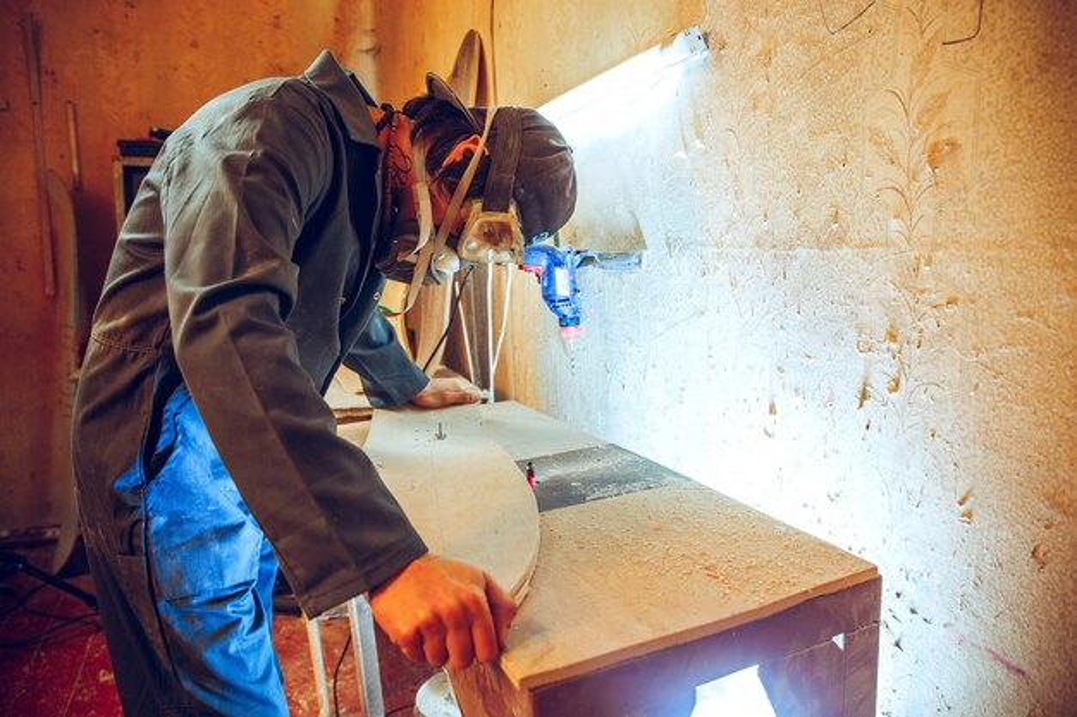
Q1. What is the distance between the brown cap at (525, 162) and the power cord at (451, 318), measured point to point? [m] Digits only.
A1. 0.47

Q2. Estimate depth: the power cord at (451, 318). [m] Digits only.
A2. 1.45

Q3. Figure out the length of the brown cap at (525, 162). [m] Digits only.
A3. 0.28

